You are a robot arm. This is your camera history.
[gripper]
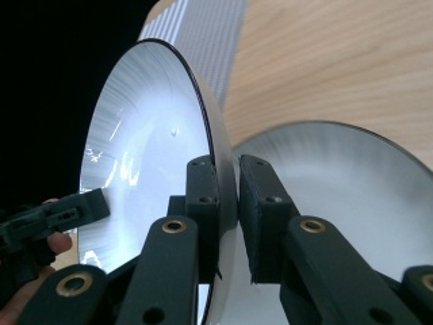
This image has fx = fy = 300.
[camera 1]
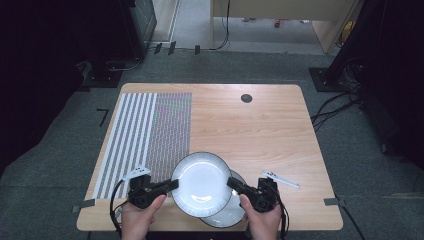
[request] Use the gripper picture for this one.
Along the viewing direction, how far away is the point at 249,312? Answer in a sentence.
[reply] In camera coordinates, the point at 249,312 has a depth of 19.1 cm.
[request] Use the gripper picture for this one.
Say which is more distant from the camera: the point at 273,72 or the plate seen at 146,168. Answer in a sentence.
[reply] Comparing the point at 273,72 with the plate seen at 146,168, the object at greater depth is the point at 273,72.
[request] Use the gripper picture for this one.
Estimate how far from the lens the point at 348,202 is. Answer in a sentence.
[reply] The image puts the point at 348,202 at a depth of 17.8 cm.
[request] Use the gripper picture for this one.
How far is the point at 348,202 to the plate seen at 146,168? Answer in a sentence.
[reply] distance from the point at 348,202 to the plate seen at 146,168 is roughly 12.5 cm
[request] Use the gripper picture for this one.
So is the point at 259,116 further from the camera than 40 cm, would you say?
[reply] No
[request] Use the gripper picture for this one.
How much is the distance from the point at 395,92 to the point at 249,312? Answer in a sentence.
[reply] The real-world distance between the point at 395,92 and the point at 249,312 is approximately 16.9 cm.
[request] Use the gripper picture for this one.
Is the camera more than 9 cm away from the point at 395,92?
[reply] Yes
